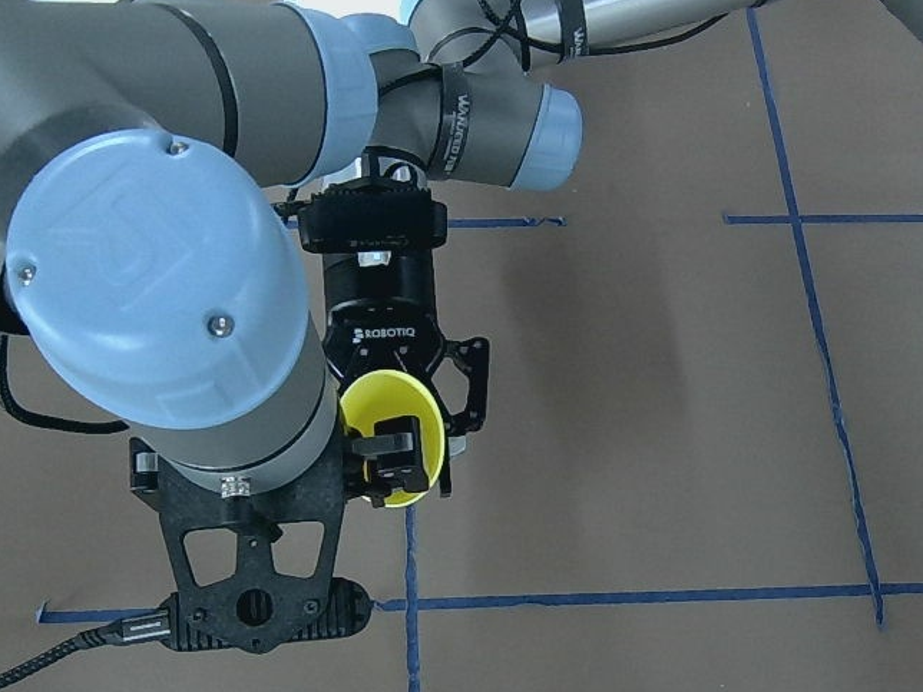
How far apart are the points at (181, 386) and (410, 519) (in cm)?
59.8
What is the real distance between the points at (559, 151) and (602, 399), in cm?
26.6
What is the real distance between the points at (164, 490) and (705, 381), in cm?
59.0
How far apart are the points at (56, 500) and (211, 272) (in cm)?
66.6
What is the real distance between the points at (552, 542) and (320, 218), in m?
0.388
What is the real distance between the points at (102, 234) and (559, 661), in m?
0.617
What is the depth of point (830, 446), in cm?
91.8
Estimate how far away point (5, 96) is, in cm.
29.4
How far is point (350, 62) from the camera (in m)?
0.436
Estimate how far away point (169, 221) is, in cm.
26.7
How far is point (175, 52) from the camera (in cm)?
35.7
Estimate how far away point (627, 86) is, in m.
1.083
